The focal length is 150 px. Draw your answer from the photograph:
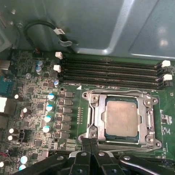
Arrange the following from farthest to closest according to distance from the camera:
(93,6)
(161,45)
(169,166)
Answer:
(161,45), (169,166), (93,6)

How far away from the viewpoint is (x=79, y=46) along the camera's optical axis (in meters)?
0.21

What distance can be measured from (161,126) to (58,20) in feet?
0.59

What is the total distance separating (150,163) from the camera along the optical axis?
0.10 metres

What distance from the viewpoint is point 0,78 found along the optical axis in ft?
0.60

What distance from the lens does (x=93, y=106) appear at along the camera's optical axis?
0.621 ft

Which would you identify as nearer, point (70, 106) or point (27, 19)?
point (27, 19)

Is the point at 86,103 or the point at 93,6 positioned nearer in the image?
the point at 93,6

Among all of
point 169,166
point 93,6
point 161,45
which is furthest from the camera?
point 161,45

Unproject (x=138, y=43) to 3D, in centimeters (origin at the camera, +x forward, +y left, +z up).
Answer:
(18.9, -6.6, 5.7)

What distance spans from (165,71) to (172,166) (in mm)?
115

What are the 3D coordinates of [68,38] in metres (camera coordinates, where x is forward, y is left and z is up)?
(0.191, 0.025, 0.065)

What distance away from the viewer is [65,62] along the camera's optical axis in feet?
0.66

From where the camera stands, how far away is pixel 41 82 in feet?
0.65

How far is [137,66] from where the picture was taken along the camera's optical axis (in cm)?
21.1

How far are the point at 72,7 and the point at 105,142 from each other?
15.6cm

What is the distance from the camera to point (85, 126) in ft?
0.60

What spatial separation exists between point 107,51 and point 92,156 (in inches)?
5.87

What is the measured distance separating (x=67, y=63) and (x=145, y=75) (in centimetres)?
11.2

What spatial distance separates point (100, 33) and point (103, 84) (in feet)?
0.22

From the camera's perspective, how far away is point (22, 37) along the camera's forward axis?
18.2 centimetres

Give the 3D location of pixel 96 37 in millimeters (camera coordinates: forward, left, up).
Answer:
(187, -12, 65)

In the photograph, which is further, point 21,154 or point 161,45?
point 161,45
